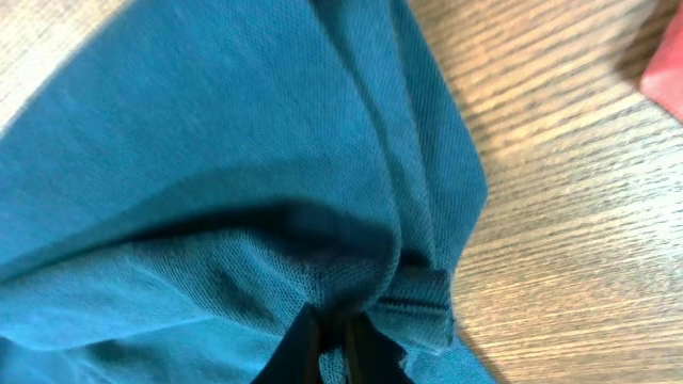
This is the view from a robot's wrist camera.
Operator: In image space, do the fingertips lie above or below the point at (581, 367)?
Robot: Above.
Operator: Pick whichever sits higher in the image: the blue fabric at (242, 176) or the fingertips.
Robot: The blue fabric at (242, 176).
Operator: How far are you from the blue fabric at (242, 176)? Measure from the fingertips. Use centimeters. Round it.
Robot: Approximately 6 cm.
